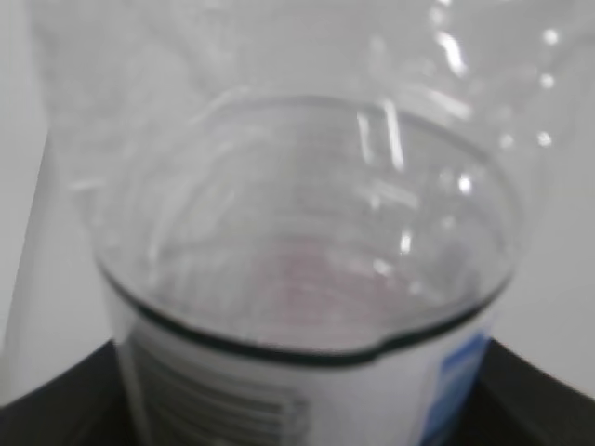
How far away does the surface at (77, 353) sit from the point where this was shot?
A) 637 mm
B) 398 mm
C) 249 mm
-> B)
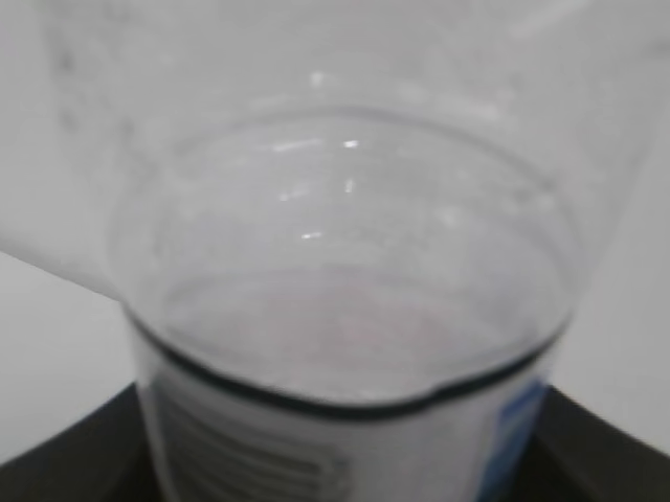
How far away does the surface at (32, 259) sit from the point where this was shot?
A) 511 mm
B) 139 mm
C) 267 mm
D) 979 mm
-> A)
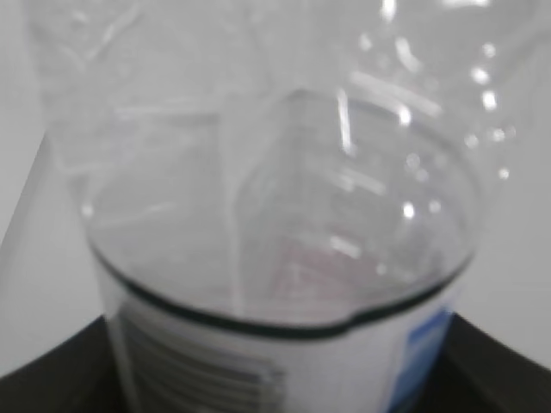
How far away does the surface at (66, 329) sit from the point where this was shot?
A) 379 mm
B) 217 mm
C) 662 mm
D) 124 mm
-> A)
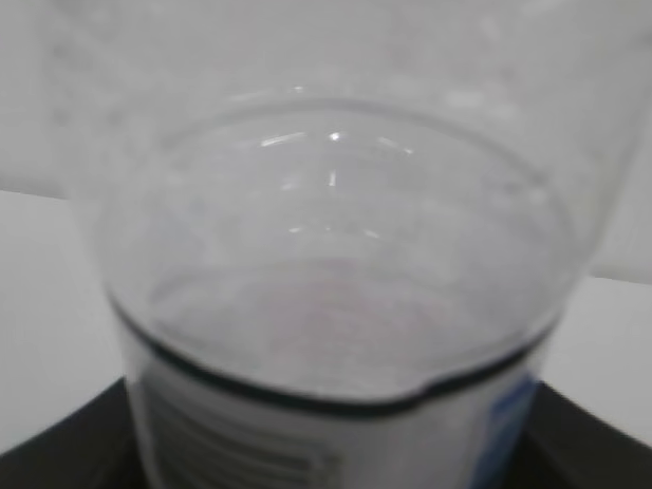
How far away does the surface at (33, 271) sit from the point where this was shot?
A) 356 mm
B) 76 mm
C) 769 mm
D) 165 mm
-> A)
